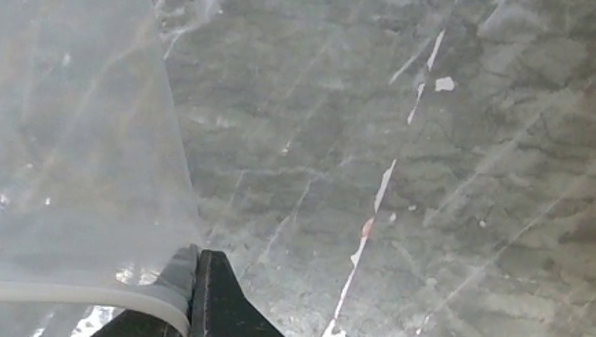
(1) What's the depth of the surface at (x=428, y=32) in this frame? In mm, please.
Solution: Relative to the camera, the surface at (x=428, y=32) sits at a depth of 264 mm.
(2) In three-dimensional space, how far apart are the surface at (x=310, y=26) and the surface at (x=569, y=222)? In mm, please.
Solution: The Euclidean distance from the surface at (x=310, y=26) to the surface at (x=569, y=222) measures 138 mm.
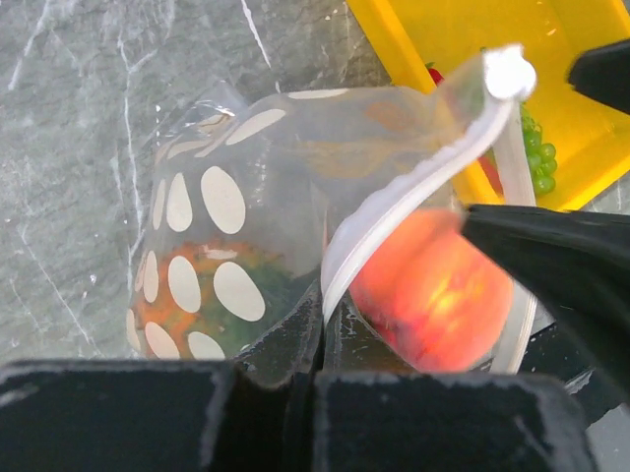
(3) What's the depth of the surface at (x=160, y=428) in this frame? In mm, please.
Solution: Relative to the camera, the surface at (x=160, y=428) sits at a depth of 32 mm.
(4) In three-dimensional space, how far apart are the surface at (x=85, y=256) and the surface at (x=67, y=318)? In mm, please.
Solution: The Euclidean distance from the surface at (x=85, y=256) to the surface at (x=67, y=318) measures 48 mm.
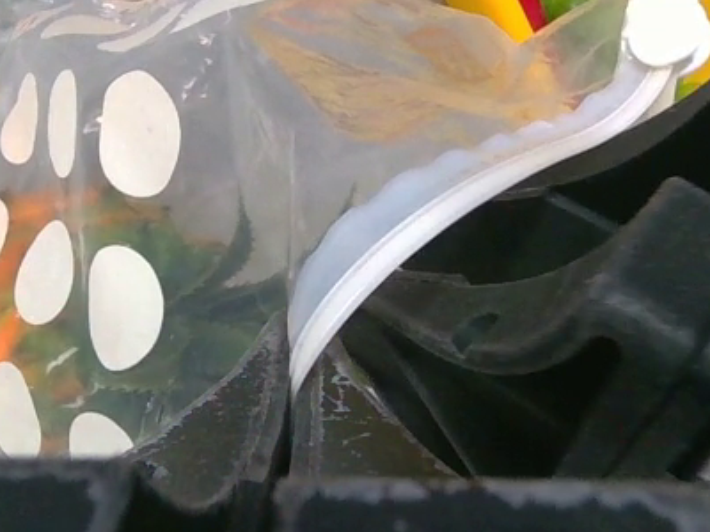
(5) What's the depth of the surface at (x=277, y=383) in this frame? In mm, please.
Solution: Relative to the camera, the surface at (x=277, y=383) sits at a depth of 105 mm.
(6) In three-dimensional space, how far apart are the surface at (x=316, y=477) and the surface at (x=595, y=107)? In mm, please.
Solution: The Euclidean distance from the surface at (x=316, y=477) to the surface at (x=595, y=107) measures 103 mm.
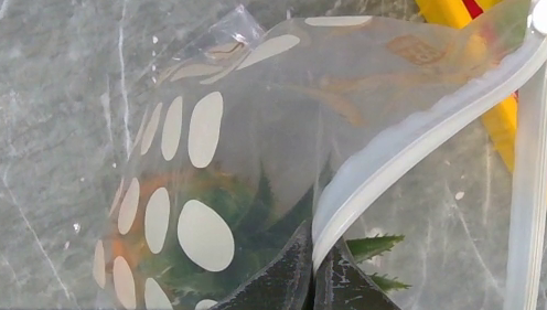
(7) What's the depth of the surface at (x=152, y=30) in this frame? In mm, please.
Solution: Relative to the camera, the surface at (x=152, y=30) sits at a depth of 366 mm.
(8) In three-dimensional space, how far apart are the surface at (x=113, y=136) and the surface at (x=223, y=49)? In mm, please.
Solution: The Euclidean distance from the surface at (x=113, y=136) to the surface at (x=223, y=49) measures 100 mm.
